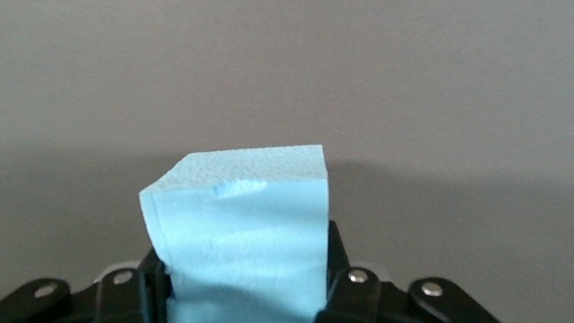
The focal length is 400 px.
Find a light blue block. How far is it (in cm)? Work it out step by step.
Pixel: (236, 218)
Edges: (162, 257), (326, 247)
Size in pixels = sqrt((326 - 162)^2 + (257 - 247)^2) = 164 px
True size ≈ 5.1 cm
Depth = focal length * true size / size in pixels = 400 * 5.1 / 164 = 12.4 cm
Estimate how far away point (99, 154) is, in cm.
24.7
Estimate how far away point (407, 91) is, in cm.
23.2
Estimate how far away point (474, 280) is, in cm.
23.6
